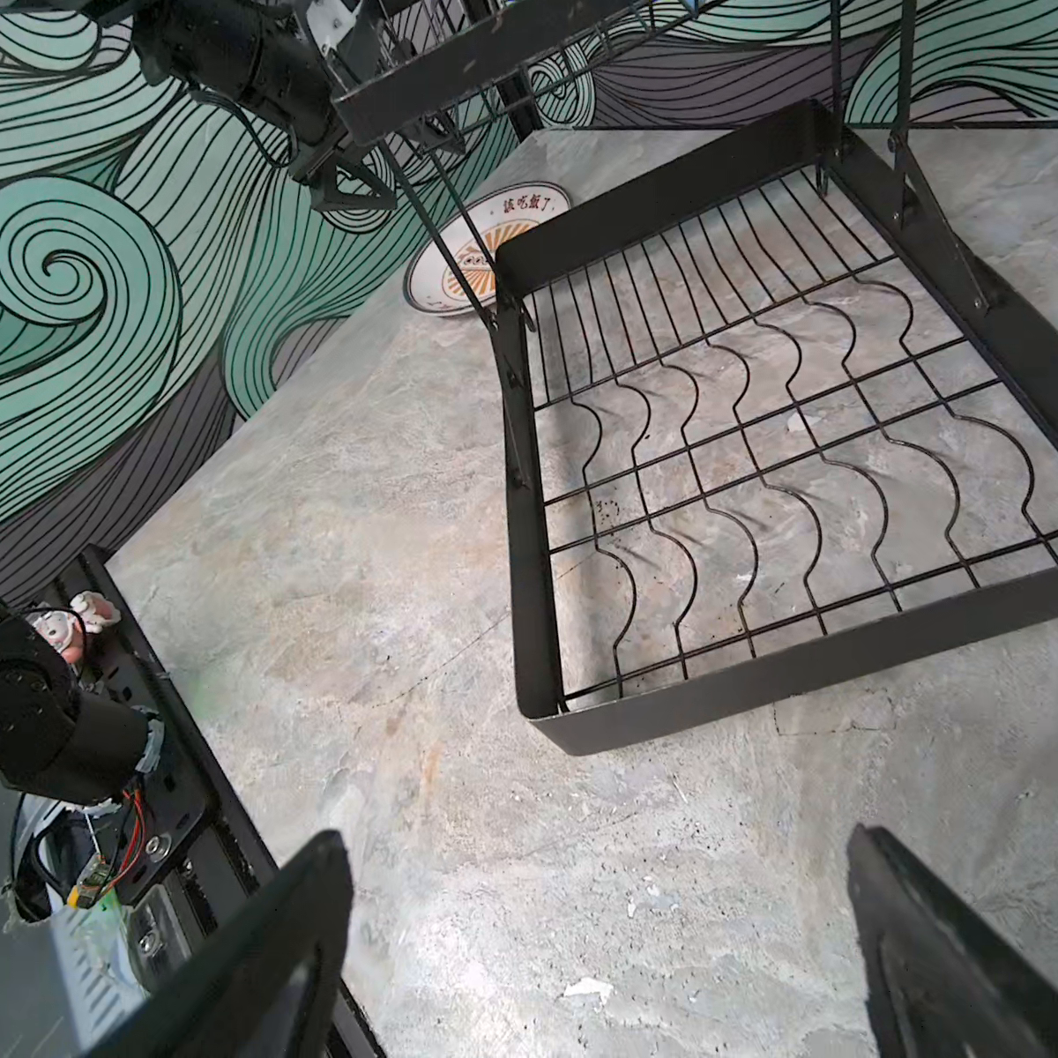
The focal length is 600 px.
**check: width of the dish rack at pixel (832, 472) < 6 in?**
No.

